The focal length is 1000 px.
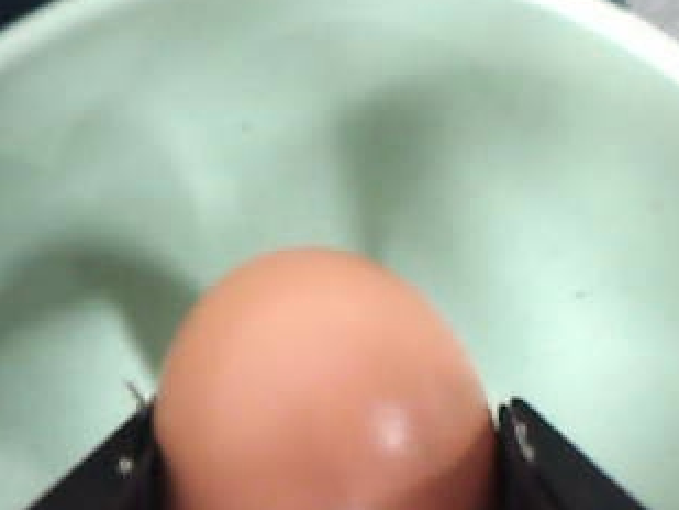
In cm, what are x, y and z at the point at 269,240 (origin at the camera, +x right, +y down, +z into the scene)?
(-1.2, -0.2, 16.4)

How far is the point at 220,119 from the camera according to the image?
153mm

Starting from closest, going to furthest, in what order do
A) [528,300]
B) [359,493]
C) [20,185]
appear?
[359,493], [20,185], [528,300]

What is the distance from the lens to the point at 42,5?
158 millimetres

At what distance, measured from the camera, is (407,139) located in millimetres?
159

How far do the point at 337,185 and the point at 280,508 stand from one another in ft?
0.232

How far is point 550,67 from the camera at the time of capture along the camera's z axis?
12.5 centimetres

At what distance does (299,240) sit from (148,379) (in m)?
0.033

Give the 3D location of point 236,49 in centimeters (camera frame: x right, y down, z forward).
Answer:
(-1.4, -2.8, 13.5)

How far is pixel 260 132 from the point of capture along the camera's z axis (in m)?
0.158

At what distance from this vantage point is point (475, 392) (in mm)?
116

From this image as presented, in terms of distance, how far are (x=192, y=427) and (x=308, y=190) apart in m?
0.062

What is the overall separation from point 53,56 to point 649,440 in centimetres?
10.1

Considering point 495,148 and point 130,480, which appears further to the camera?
point 495,148

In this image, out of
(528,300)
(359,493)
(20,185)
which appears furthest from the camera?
(528,300)

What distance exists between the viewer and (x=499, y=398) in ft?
0.559

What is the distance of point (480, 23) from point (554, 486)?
0.180 ft

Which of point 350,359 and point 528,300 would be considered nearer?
point 350,359

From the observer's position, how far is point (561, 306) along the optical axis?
0.162 m

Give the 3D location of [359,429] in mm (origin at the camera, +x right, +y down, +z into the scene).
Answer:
(2, 18, 105)

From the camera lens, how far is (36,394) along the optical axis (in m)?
0.155

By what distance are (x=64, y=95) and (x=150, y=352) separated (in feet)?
0.166

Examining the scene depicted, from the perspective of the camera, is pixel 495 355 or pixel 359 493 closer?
pixel 359 493
